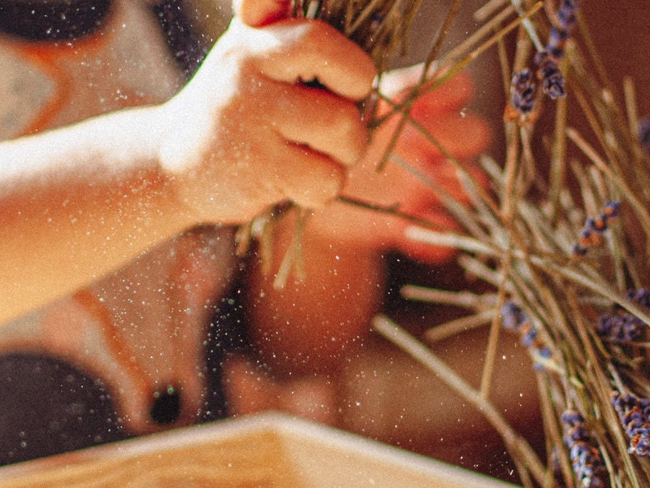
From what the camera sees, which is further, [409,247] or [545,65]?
[409,247]

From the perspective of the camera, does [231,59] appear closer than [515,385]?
Yes

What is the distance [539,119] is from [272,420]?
23 cm

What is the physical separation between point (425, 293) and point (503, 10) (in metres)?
0.14

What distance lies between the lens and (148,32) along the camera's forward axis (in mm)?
666

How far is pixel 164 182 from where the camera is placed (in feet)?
1.83

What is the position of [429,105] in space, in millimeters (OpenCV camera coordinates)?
(46, -61, 627)

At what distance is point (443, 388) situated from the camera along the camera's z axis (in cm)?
123

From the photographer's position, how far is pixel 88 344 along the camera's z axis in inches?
28.7

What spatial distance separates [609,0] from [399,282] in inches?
43.9

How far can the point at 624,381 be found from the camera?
0.57m

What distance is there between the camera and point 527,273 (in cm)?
60

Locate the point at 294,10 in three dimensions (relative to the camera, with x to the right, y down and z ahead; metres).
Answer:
(-0.01, -0.09, 0.54)

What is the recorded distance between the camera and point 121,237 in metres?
0.59

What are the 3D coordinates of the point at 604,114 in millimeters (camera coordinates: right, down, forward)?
(119, -55, 602)

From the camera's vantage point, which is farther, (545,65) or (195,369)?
(195,369)

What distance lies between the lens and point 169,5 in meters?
0.69

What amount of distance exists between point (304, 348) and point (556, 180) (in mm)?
152

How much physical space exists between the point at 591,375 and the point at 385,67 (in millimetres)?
148

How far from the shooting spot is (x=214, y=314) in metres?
0.64

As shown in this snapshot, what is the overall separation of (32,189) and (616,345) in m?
0.25
